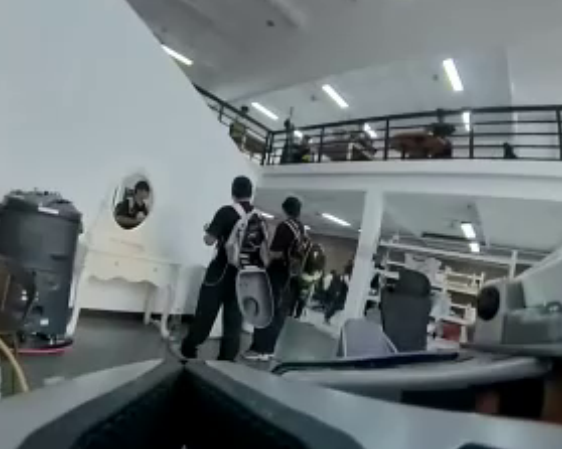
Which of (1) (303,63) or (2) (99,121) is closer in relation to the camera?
(2) (99,121)

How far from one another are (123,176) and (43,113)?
925 millimetres

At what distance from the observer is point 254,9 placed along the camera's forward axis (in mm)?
5644

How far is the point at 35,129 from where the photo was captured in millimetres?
1814

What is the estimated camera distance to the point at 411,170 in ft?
14.77

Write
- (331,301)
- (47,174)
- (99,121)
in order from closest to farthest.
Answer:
(47,174)
(99,121)
(331,301)

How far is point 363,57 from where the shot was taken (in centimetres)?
583.8

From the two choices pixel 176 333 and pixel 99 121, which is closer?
pixel 99 121

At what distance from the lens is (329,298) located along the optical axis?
8.52 m

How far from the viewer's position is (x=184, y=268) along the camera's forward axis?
323.3 cm

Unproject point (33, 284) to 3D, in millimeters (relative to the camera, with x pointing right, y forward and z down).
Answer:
(-1219, 1177, 329)

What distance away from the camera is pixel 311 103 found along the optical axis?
8.35 m

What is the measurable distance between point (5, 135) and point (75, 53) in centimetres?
97.8

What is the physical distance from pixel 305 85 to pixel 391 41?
2570 millimetres

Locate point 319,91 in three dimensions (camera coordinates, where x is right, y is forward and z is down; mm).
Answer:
(1106, 7756, -3379)

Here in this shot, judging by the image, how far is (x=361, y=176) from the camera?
503.2 cm

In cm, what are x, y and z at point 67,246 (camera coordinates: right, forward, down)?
(-130.1, 156.5, 15.1)

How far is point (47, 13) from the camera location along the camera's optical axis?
67.72 inches

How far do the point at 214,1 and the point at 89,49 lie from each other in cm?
453.0

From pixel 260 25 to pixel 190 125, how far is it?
4514 millimetres

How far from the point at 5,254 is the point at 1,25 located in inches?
75.33

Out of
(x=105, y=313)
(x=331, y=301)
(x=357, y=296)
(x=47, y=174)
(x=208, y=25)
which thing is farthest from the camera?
(x=331, y=301)
